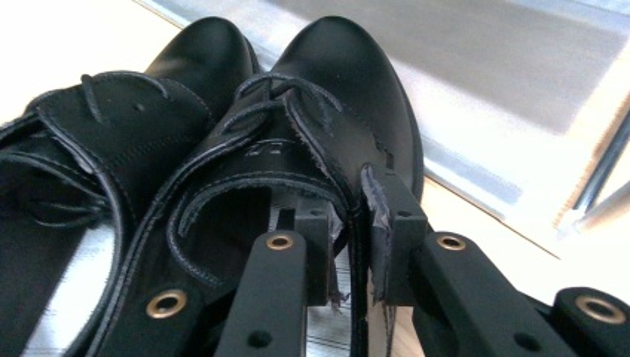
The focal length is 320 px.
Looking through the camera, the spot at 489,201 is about 7 inches away.
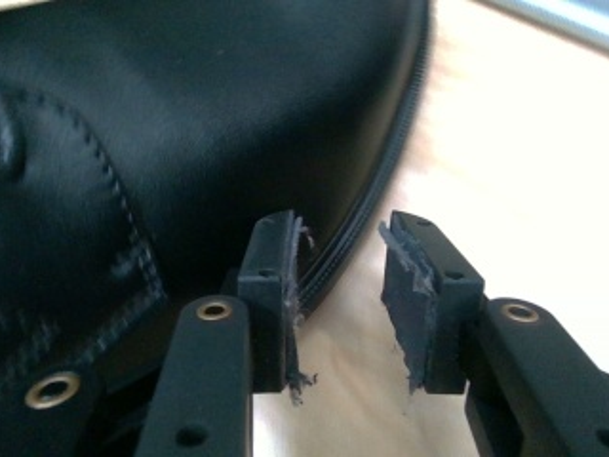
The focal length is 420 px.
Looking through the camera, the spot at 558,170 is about 6 inches away.
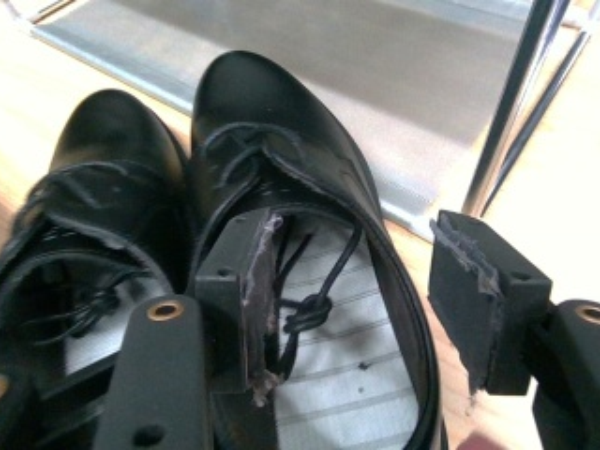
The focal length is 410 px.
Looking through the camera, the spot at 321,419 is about 7 inches away.
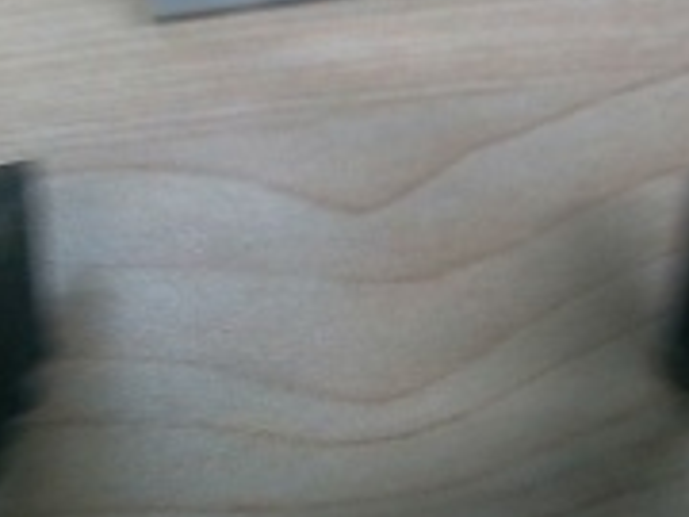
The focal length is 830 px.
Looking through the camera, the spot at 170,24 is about 5 inches away.
